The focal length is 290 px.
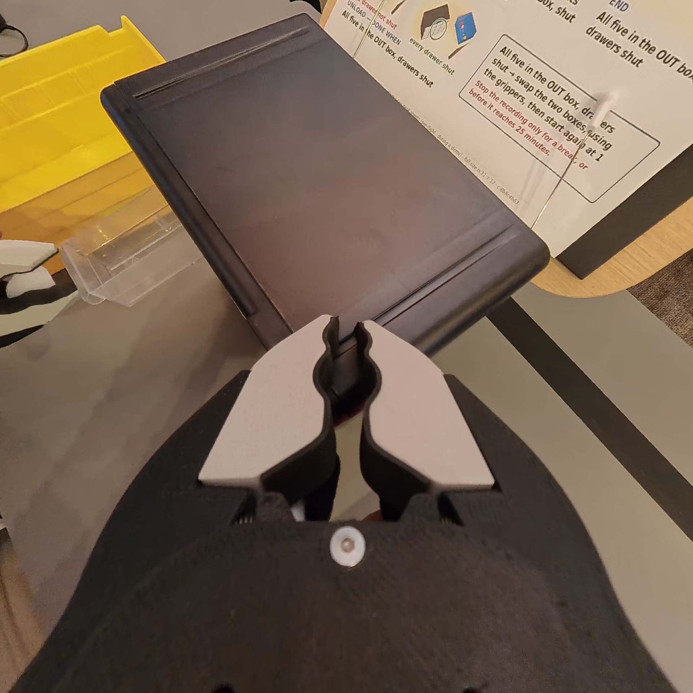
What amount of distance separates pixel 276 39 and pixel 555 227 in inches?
9.36

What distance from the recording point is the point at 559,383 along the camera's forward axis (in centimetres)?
36.2

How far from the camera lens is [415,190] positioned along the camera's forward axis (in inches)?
6.76

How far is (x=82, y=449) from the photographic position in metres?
0.323

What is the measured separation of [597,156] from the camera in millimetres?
189

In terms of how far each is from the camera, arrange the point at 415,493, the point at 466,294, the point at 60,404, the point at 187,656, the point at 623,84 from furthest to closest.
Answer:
1. the point at 60,404
2. the point at 623,84
3. the point at 466,294
4. the point at 415,493
5. the point at 187,656

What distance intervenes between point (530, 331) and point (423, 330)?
310 mm

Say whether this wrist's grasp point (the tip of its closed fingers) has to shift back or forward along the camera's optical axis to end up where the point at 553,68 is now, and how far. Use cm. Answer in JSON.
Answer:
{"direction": "forward", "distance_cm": 4.7}

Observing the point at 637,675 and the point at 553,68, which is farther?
the point at 553,68

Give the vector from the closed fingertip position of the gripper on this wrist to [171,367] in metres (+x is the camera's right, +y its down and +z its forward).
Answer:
(-0.212, 0.036, 0.209)

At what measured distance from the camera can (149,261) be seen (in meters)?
0.249

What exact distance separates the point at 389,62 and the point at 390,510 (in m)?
0.416

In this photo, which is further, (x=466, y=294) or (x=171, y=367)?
(x=171, y=367)

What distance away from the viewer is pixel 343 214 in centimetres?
16.5

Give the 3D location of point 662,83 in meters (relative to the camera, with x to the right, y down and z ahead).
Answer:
(0.183, -0.152, 0.168)

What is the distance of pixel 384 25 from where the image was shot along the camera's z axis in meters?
0.234

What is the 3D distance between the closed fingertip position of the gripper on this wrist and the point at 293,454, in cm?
8.4

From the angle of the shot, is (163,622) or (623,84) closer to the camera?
(163,622)

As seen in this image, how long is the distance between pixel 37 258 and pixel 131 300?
0.488 feet

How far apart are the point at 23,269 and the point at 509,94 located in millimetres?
370

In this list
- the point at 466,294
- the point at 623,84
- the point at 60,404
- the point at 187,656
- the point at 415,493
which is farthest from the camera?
the point at 60,404

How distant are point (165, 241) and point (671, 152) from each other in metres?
0.355

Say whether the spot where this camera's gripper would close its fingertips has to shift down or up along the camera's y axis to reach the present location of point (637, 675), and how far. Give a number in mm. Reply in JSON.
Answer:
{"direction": "down", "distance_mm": 56}

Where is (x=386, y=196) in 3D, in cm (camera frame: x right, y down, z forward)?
(2.3, -8.7, 16.9)

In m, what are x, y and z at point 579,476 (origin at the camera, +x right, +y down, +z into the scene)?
(0.265, 0.148, 0.331)

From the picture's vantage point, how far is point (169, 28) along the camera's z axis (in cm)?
53.9

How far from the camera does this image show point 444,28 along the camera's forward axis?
0.215 meters
